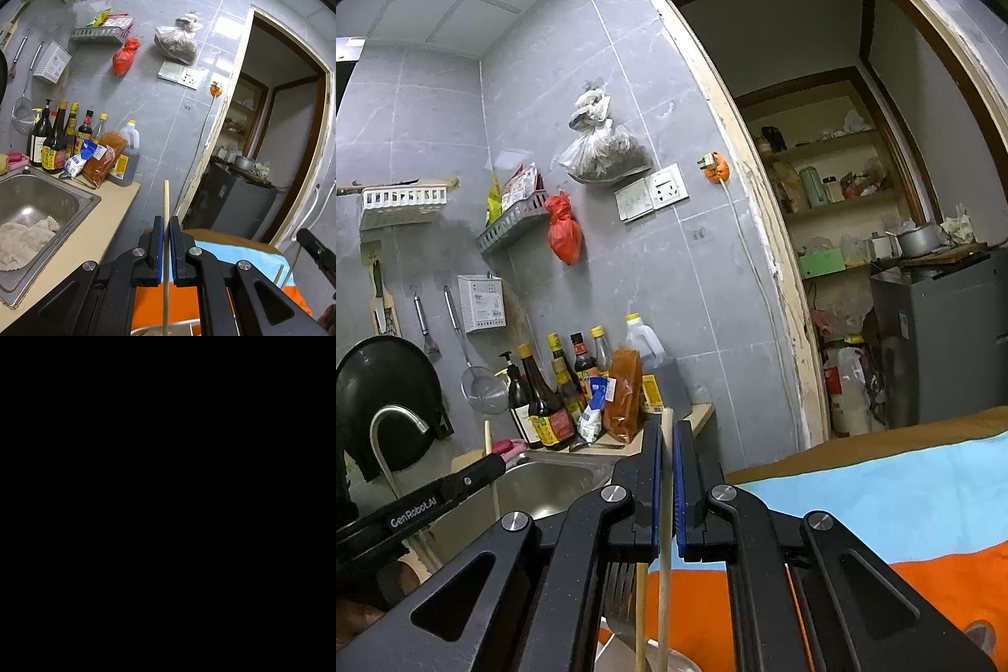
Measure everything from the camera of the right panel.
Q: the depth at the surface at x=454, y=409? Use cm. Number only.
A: 66.8
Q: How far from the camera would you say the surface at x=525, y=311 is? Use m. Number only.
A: 0.923
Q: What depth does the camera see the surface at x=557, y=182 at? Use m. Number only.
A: 0.772
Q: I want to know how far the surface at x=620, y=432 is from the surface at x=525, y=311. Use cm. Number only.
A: 52.1
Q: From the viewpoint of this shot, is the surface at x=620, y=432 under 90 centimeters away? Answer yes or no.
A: yes
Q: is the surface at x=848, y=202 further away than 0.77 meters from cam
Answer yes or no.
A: yes
